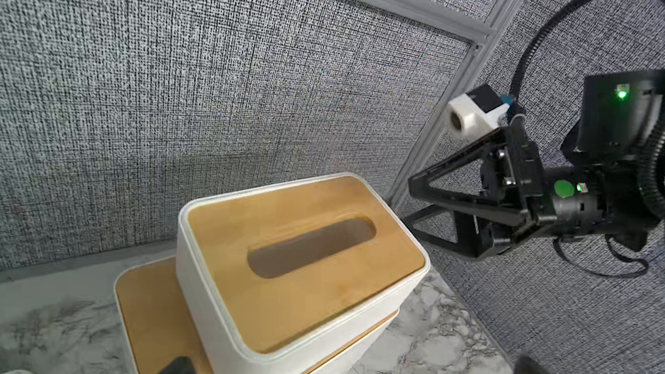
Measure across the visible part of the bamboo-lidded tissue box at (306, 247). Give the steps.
True size ≈ 17.2 cm
Opposite edges: (194, 321), (381, 199)
Size in the image = sqrt((381 - 194)^2 + (321 - 199)^2) = 223 px
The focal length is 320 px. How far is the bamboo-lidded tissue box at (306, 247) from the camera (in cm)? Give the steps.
Depth = focal length * true size / size in the image = 320 * 17.2 / 223 = 24.7 cm
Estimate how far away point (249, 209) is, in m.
0.235
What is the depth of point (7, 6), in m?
0.315
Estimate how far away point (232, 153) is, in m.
0.575
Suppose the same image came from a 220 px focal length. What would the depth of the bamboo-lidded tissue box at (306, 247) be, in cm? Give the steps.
Depth = focal length * true size / size in the image = 220 * 17.2 / 223 = 17.0 cm
